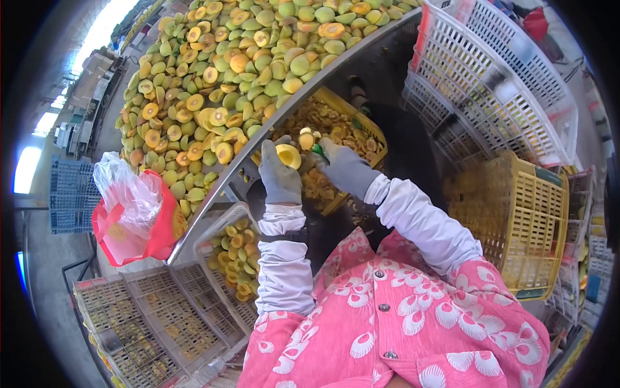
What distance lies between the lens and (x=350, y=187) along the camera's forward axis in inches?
13.12

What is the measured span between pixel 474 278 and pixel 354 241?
0.306 meters

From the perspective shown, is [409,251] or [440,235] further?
[409,251]

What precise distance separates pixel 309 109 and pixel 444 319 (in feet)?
2.567

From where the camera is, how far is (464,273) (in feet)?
0.691

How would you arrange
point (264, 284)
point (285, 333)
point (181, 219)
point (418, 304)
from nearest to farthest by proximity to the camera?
point (418, 304) → point (285, 333) → point (264, 284) → point (181, 219)

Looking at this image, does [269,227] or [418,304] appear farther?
[269,227]

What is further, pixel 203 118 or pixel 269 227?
pixel 203 118

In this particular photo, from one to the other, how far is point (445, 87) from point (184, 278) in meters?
1.293

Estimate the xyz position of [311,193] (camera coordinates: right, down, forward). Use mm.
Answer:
(-21, -32, 647)

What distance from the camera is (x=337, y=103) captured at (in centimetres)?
59.7

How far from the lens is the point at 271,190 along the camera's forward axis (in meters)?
0.336

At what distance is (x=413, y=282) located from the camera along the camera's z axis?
0.259m

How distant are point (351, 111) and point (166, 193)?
0.566 m

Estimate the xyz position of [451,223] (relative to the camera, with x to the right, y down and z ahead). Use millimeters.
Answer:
(221, 34, 276)

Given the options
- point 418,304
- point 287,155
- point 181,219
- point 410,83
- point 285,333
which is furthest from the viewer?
point 410,83

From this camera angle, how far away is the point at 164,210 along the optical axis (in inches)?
14.37

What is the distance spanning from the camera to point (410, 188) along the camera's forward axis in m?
0.295

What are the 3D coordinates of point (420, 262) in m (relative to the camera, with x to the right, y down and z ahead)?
(0.216, 0.127, 0.370)

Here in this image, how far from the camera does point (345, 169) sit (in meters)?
0.333

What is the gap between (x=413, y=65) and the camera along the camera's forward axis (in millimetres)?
469

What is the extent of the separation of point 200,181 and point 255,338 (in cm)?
44.8

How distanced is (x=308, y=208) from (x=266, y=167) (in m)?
0.353
